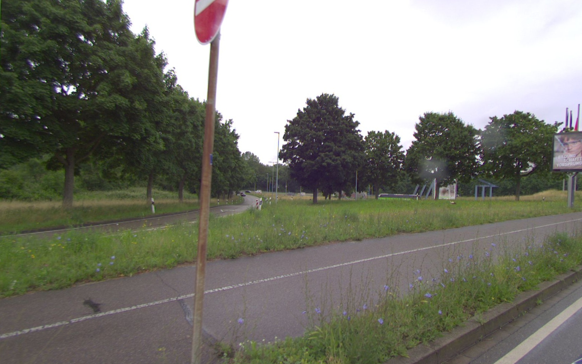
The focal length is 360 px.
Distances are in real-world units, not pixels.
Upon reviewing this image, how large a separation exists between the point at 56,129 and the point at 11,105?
2291mm

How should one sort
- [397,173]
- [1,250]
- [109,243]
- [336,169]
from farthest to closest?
[397,173] → [336,169] → [109,243] → [1,250]

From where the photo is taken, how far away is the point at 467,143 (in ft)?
182

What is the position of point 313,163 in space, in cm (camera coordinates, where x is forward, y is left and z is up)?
(4476, -281, 225)

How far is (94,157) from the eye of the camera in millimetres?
28271

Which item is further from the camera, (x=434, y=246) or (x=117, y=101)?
(x=117, y=101)

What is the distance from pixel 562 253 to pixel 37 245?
1057 cm

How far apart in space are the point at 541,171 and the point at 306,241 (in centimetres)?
5969

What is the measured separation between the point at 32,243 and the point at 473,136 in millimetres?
55397

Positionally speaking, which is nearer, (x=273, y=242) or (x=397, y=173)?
(x=273, y=242)

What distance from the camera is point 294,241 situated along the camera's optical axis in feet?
25.7

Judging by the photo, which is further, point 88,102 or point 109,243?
point 88,102

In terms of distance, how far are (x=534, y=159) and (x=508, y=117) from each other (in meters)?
8.18

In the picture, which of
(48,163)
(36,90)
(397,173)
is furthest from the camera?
(397,173)

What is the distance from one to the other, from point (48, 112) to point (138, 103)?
15.3ft

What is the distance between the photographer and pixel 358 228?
376 inches

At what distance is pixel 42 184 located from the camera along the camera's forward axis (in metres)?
53.3

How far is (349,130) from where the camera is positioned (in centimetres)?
4845

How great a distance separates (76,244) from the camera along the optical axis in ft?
21.3

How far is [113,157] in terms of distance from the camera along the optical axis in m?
30.7

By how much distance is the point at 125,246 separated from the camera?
6742 millimetres

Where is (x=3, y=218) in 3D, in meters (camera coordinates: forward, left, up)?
(15.17, 12.07, -1.48)

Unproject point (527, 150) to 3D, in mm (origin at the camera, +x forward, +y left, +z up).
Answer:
(45952, -30819, 3951)
